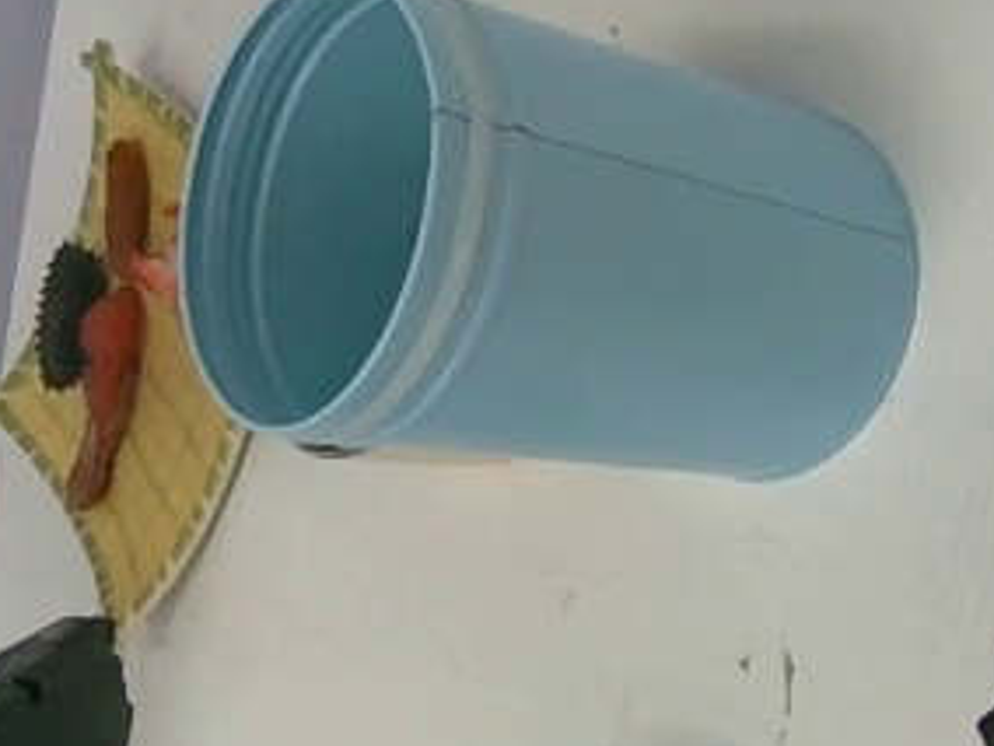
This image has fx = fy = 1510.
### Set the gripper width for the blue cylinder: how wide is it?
9.2 cm

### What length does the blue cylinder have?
18.2 cm

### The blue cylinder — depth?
30.6 cm

